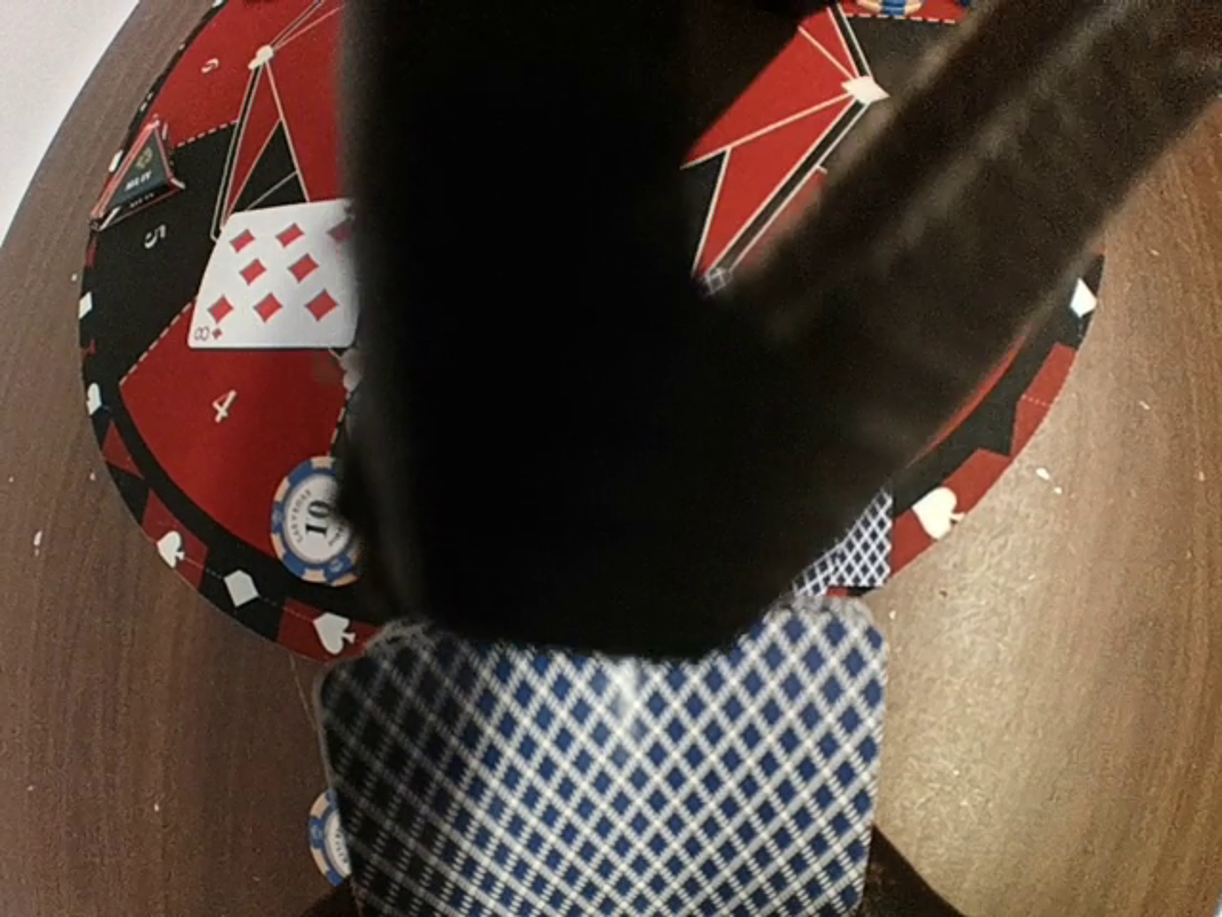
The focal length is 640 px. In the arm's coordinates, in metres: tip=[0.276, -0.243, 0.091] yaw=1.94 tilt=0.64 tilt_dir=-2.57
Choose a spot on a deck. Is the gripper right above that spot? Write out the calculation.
Deck: at (611, 786)
Where the gripper would land: (635, 811)
Offset right in the picture ≈ 0.004 m
Offset up in the picture ≈ 0.015 m
Picture right, in the arm's axes = (cos(yaw), sin(yaw)) = (cos(1.94), sin(1.94)) = (-0.361, 0.933)
Picture up, in the arm's axes = (-sin(yaw), cos(yaw)) = (-0.933, -0.361)
Move = offset right * picture right + offset up * picture up = 0.004 * (-0.361, 0.933) + 0.015 * (-0.933, -0.361) = (-0.015, -0.002) m
Target = tip + move = (0.276, -0.243) + (-0.015, -0.002) = (0.261, -0.245) m
Length of the move = sqrt((-0.015)^2 + (-0.002)^2) = 0.015 m
Lined up (within 0.02 m)? 0.015 < 0.02, so yes
